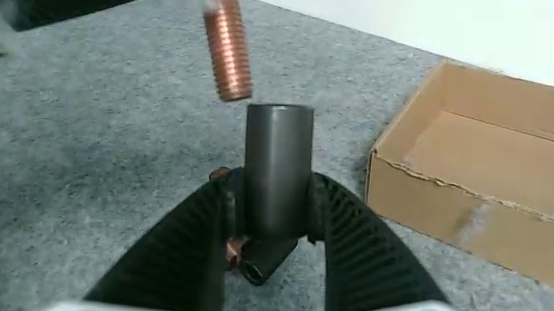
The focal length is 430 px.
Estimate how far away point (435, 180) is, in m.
0.250
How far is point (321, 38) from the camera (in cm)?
54.6
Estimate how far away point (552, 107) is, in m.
0.345
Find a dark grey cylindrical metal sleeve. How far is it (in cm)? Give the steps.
Pixel: (280, 130)
Edges: (275, 238), (280, 104)
Size in the image = sqrt((280 - 275)^2 + (238 - 104)^2) = 134 px
True size ≈ 3.4 cm
Depth = focal length * true size / size in the image = 430 * 3.4 / 134 = 10.9 cm
